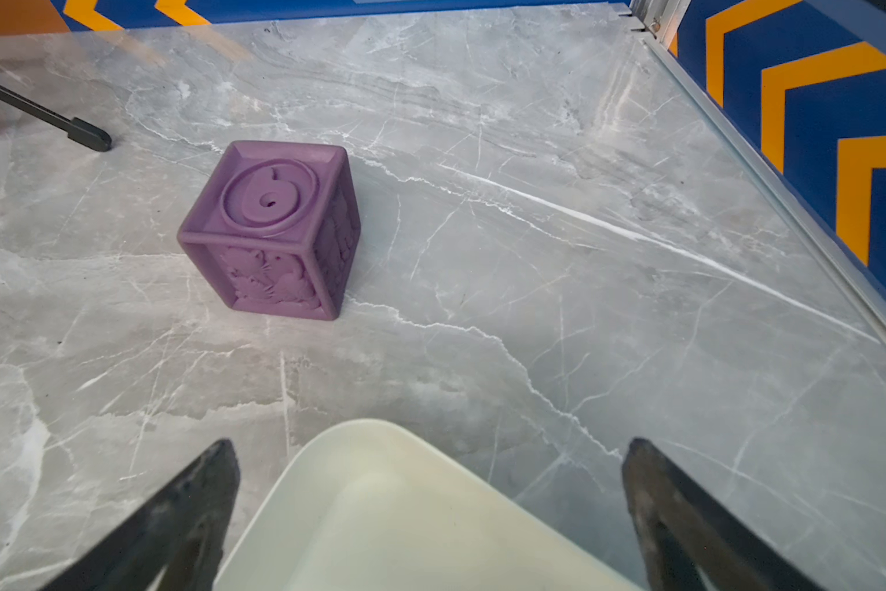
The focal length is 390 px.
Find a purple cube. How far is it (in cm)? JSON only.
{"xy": [271, 229], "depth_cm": 15.4}
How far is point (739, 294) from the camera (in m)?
0.196
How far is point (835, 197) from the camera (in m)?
0.274
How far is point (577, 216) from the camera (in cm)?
22.6
